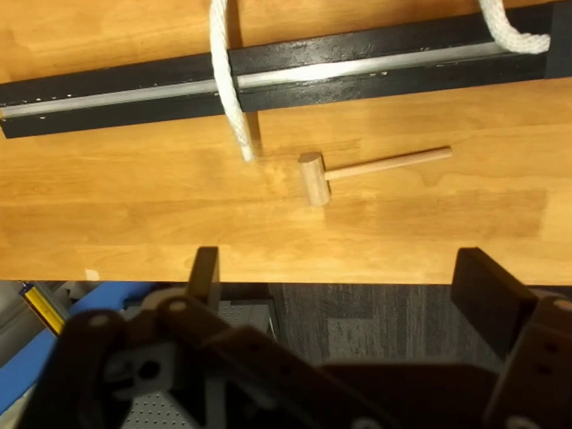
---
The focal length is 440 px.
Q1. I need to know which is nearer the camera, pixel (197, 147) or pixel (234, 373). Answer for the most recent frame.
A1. pixel (234, 373)

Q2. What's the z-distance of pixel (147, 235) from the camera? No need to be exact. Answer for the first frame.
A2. around 66 centimeters

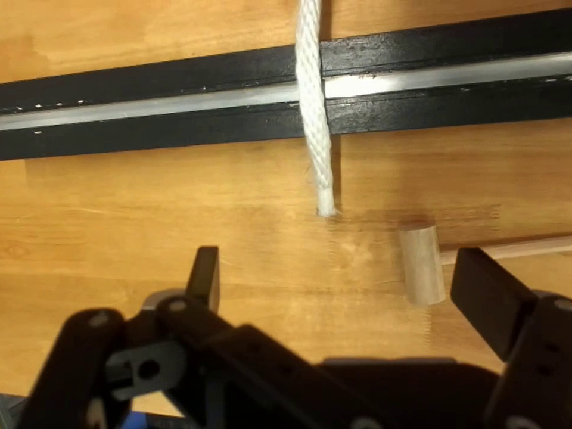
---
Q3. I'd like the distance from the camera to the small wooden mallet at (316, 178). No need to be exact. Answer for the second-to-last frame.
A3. around 55 centimeters

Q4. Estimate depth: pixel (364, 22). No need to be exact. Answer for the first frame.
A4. around 48 centimeters

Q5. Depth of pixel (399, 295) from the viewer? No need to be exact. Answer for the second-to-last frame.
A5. around 155 centimeters

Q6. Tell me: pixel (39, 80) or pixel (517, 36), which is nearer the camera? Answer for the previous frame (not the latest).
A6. pixel (517, 36)

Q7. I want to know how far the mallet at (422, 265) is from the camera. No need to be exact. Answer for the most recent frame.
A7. around 35 centimeters

